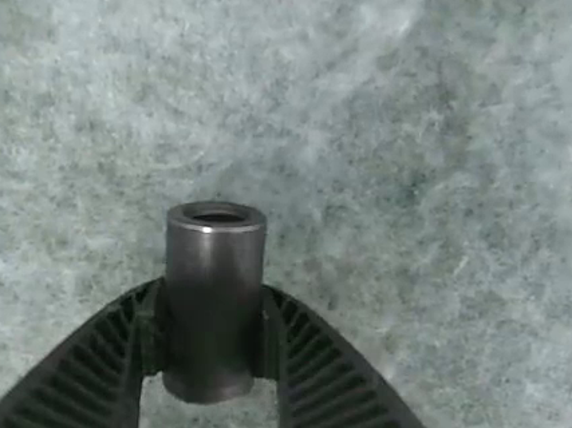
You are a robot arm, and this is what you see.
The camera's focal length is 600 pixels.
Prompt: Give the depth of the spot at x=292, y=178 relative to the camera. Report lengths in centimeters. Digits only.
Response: 13.4

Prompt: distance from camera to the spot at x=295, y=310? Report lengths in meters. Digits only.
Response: 0.118

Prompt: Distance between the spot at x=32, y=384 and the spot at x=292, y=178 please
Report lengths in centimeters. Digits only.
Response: 6.8

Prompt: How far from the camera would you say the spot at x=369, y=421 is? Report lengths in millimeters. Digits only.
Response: 91

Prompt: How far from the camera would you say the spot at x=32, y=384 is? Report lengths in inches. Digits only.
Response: 3.5

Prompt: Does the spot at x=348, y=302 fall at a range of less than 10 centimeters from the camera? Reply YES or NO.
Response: NO

